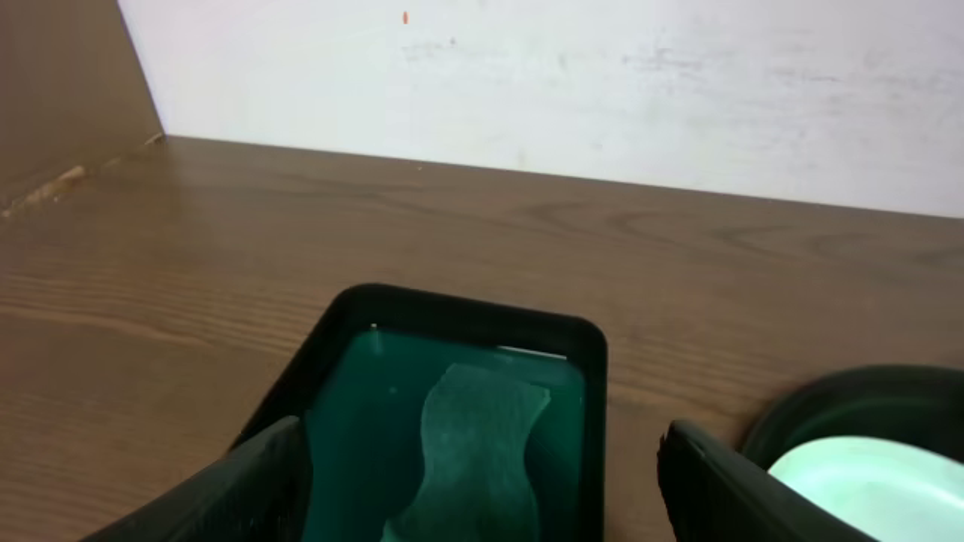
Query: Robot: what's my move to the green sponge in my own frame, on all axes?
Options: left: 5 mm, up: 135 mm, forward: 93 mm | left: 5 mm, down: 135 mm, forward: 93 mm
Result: left: 5 mm, down: 135 mm, forward: 93 mm
